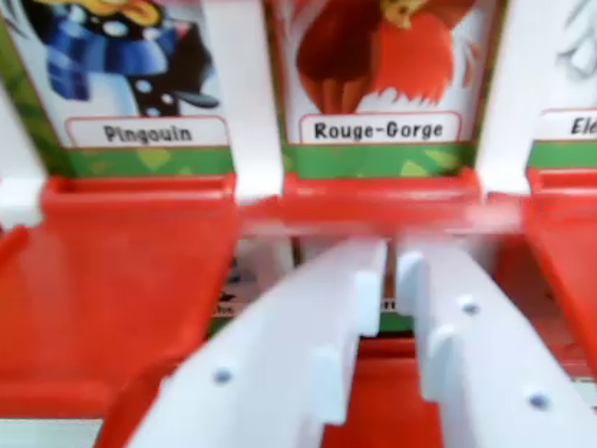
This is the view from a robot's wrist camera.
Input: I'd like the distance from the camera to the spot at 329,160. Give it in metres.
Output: 0.070
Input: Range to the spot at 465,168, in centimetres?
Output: 6.5
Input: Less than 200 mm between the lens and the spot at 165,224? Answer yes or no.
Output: Yes
